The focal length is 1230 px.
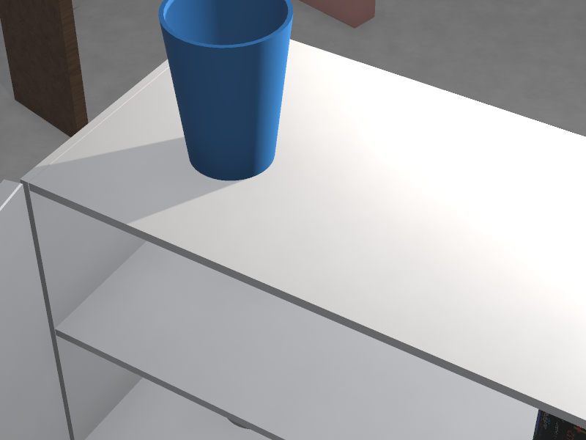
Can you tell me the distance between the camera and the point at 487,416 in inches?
31.83

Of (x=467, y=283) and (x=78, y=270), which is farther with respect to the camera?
(x=78, y=270)

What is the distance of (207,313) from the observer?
881mm

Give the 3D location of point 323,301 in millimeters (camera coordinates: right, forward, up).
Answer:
(17, 702, -46)

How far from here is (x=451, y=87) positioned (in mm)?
2896

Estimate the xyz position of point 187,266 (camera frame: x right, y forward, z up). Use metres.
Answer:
(-0.079, 0.918, -0.035)

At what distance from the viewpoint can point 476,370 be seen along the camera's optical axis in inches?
26.05

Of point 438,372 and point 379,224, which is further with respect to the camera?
point 438,372

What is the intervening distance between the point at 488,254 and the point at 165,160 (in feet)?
0.713

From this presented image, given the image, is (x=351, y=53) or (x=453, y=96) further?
(x=351, y=53)

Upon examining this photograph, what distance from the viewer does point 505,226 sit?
0.750m

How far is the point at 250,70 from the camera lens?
2.364ft

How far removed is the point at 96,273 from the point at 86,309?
0.028 meters

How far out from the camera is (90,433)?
3.172 ft

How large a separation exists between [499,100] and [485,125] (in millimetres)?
2071

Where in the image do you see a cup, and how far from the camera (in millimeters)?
[228,80], 722 millimeters

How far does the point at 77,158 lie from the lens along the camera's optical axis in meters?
0.802

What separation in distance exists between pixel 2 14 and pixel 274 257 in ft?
6.935
